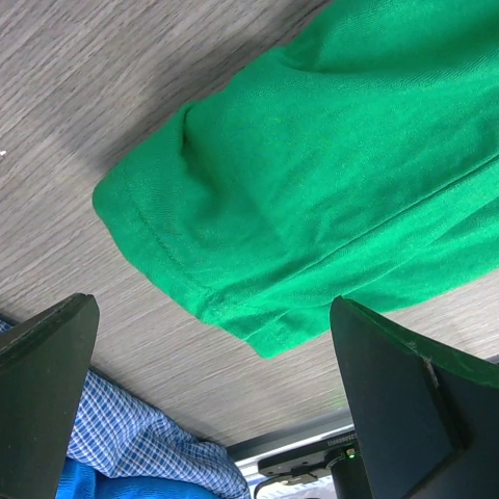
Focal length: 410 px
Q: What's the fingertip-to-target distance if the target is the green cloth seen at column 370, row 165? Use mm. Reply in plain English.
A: Roughly 76 mm.
